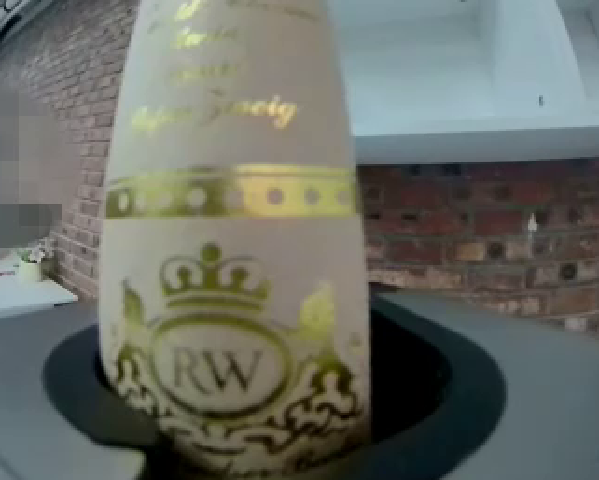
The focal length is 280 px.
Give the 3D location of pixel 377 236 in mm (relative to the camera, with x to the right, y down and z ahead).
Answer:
(170, -4, 624)

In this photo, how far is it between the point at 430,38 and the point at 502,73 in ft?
0.58

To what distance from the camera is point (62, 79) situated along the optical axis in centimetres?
101.2

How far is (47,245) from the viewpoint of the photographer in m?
0.99

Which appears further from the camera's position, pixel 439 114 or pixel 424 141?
pixel 439 114

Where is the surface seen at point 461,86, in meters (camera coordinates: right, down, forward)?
(0.328, -0.273, 0.459)

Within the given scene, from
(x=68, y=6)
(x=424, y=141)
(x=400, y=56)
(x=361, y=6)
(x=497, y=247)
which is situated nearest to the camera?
(x=424, y=141)

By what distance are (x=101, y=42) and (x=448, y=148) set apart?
1.47 metres

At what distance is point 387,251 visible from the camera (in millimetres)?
623

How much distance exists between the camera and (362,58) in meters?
0.51

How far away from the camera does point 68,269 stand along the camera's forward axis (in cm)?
101.7

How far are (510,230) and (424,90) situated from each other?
13.47 inches

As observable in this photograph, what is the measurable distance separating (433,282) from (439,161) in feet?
0.83

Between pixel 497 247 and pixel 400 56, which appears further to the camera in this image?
pixel 497 247

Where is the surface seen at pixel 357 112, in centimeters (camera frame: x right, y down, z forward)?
(12.3, -25.0, 52.7)

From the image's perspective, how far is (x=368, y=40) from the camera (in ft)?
1.62

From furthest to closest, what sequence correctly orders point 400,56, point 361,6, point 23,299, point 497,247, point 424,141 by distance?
point 23,299
point 497,247
point 400,56
point 361,6
point 424,141

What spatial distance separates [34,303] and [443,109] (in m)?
1.36

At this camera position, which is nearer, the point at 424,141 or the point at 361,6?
the point at 424,141

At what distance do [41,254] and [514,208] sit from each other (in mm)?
1579

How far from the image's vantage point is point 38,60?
1.14 m

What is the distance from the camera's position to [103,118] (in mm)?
893

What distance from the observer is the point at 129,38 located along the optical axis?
833mm
